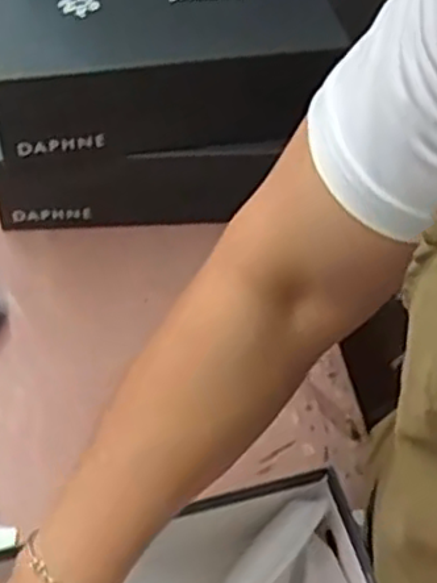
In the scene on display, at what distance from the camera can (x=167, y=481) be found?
41.0 cm

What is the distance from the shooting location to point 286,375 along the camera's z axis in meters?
0.411

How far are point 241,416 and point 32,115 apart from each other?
1.114 ft

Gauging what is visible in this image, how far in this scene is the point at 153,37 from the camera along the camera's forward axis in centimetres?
64.2

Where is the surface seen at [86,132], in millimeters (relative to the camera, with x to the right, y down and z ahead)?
(-110, -133, 659)

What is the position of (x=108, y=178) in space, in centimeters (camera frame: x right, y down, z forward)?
(-9.8, -10.1, 70.4)

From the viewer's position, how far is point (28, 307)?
2.316 ft

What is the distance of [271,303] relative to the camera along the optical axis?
39.0cm

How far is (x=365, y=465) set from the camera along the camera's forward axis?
2.079 feet

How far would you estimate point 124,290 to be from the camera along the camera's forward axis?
2.342ft

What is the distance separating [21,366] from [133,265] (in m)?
0.138

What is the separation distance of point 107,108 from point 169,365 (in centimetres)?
31.4

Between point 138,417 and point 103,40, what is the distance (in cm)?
35.8

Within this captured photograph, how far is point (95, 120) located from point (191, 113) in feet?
0.266

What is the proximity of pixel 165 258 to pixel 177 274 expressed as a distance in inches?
0.90

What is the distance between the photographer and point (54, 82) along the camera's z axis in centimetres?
60.8

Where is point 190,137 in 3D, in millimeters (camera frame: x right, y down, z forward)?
(-25, -133, 688)

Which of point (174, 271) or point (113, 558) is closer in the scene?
point (113, 558)

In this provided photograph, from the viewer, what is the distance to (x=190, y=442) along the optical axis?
16.03 inches
